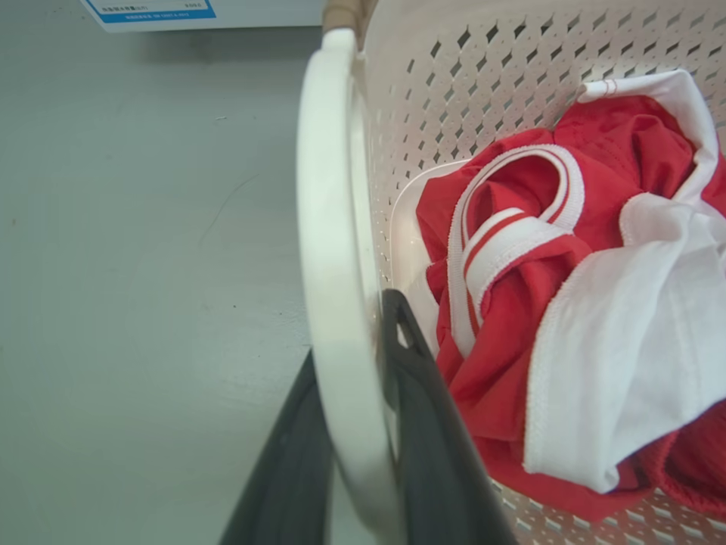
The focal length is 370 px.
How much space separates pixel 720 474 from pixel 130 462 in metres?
0.277

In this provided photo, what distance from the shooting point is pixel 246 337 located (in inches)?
8.81

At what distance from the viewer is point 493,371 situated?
12.5 centimetres

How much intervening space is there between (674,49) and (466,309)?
16.7 cm

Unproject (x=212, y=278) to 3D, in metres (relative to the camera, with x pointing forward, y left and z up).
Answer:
(0.230, 0.094, -0.004)

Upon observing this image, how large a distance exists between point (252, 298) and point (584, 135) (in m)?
0.206

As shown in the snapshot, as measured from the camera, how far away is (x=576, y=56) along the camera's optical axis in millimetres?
172

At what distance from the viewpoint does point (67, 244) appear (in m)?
0.230

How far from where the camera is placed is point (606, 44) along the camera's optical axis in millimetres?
167

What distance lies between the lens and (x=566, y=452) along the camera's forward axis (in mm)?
104

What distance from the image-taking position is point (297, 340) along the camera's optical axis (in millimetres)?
225

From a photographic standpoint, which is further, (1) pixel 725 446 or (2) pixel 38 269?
(2) pixel 38 269

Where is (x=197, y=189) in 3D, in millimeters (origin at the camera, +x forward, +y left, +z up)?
(241, 108, 54)

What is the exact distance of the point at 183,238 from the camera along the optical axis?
9.21 inches

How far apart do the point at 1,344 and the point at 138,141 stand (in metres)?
0.153

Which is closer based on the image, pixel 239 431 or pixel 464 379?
pixel 464 379

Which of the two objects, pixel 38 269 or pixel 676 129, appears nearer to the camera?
pixel 676 129

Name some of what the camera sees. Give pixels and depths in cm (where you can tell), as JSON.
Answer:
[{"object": "blue label", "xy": [147, 16]}, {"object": "white bar", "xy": [329, 228], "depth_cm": 6.4}]
